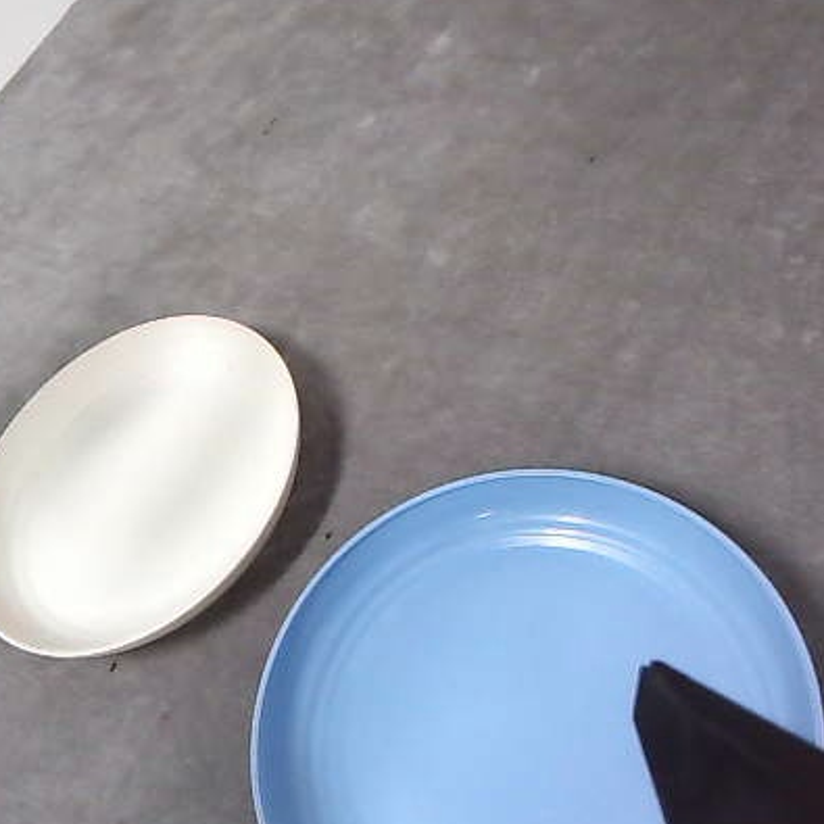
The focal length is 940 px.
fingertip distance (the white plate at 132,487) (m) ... 0.39
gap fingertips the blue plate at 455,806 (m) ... 0.25
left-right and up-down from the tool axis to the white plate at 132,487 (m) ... 0.08 to the left / 0.12 down
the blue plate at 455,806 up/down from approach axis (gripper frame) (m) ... 0.17 down
